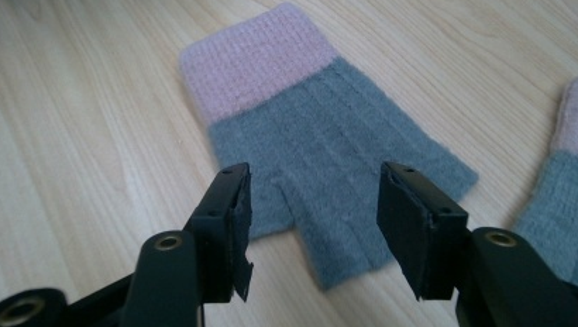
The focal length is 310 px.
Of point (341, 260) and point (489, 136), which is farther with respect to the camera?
point (489, 136)

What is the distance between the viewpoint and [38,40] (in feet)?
0.649

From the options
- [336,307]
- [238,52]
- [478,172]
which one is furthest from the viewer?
[238,52]

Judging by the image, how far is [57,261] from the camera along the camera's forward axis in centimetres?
15.0

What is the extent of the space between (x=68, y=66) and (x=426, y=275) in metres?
0.224

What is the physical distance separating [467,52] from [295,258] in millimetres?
161

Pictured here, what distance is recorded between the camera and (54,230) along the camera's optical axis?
155mm

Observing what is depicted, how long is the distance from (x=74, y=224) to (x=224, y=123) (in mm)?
93

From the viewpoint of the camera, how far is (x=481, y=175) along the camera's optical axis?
0.525 feet

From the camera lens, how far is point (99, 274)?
0.147 m

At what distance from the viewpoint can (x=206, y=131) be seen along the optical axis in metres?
0.172

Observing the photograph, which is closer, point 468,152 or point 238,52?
point 468,152

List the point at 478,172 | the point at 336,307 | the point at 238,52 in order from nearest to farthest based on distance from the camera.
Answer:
the point at 336,307 → the point at 478,172 → the point at 238,52

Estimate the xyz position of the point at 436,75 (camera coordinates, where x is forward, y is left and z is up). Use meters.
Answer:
(0.182, -0.088, 0.053)

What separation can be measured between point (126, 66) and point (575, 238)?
257 millimetres

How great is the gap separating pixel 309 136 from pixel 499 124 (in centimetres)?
10.7

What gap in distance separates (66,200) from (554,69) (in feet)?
0.938

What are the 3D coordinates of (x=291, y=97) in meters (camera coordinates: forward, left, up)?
(0.178, -0.001, 0.038)

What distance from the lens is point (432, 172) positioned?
0.160 metres

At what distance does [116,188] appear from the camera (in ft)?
0.531

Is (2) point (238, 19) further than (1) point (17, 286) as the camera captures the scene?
Yes

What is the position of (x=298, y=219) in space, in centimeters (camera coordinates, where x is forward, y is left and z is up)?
(15.3, -0.5, -2.8)

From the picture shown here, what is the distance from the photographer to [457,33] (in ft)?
0.630
